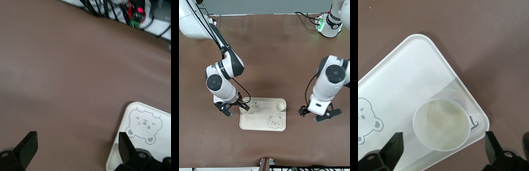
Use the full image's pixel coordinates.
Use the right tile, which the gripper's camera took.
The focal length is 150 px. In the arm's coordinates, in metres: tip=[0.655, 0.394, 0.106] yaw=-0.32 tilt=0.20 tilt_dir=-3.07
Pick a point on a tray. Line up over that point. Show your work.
Tray: at (408, 77)
Going straight down, the gripper lands at: (456, 106)
Gap right in the image ≈ -0.090 m
Gap up in the image ≈ 0.047 m
Image right, in the arm's axes = (cos(yaw), sin(yaw)) = (cos(-0.32), sin(-0.32)) = (0.949, -0.315)
Image up, in the arm's axes = (-sin(yaw), cos(yaw)) = (0.315, 0.949)
Move = gap right × image right + gap up × image up = -0.090 × (0.949, -0.315) + 0.047 × (0.315, 0.949) = (-0.071, 0.073) m
Goal = tip + move = (0.655, 0.394) + (-0.071, 0.073) = (0.584, 0.467) m
Length of the move = √((-0.071)² + 0.073²) = 0.102 m
Lined up before moving (within 0.02 m)? 0.102 ≥ 0.02, so no
